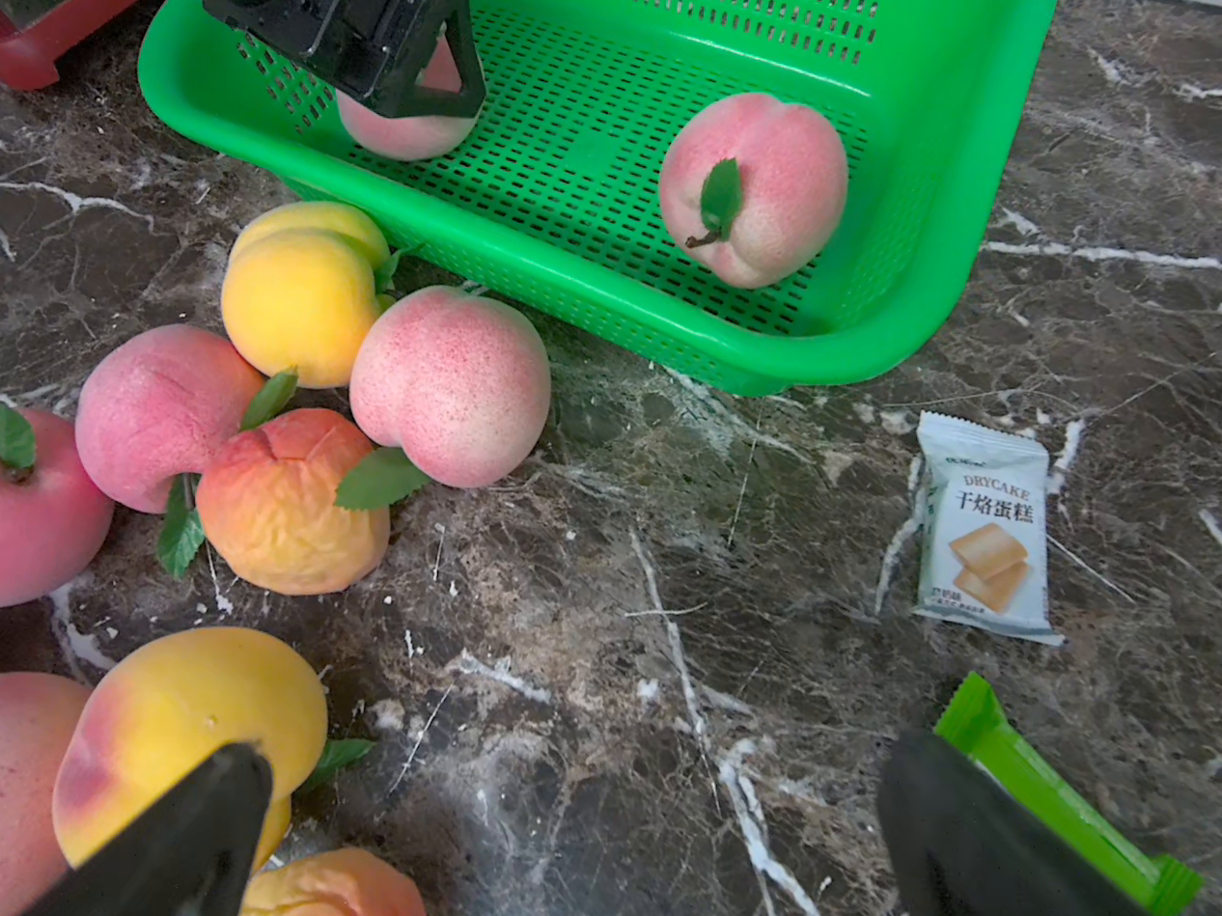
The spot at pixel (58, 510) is 0.047 metres above the counter.
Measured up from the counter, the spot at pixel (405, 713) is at 0.000 metres.
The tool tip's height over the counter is 0.184 metres.
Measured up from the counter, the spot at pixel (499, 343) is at 0.072 metres.
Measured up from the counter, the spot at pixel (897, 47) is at 0.035 metres.
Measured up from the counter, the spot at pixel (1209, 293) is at 0.000 metres.
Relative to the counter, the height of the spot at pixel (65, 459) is 0.049 metres.
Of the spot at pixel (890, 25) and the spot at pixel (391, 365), the spot at pixel (391, 365) is higher.
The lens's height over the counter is 0.291 metres.
